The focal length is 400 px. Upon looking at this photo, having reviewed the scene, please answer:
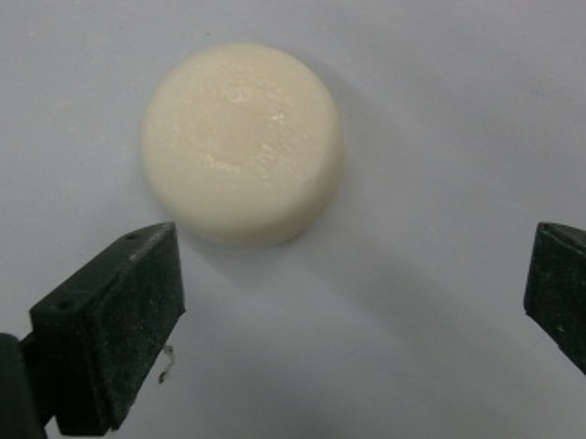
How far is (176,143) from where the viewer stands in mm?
121

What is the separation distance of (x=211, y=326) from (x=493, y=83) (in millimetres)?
141

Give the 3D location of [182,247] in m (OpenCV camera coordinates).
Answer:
(-0.041, 0.010, 0.151)

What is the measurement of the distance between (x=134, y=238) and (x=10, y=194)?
107 mm

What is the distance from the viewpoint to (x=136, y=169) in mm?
158

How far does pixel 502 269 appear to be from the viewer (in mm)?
138

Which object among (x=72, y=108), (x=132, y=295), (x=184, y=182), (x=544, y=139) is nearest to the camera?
(x=132, y=295)

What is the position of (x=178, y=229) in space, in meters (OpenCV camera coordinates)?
(-0.042, 0.004, 0.152)

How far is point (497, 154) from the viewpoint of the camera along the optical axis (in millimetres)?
145

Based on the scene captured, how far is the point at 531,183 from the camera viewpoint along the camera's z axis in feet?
0.47

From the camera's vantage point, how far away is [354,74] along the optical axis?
0.16 meters

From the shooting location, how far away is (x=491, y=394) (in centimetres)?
13.2

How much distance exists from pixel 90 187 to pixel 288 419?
11.3 cm

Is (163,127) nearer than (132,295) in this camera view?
No

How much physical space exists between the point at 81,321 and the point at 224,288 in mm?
85

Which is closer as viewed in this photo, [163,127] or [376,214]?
[163,127]

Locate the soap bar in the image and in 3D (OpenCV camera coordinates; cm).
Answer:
[240, 141], at (-1.5, -2.3, 12.0)

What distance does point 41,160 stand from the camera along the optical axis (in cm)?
16.2
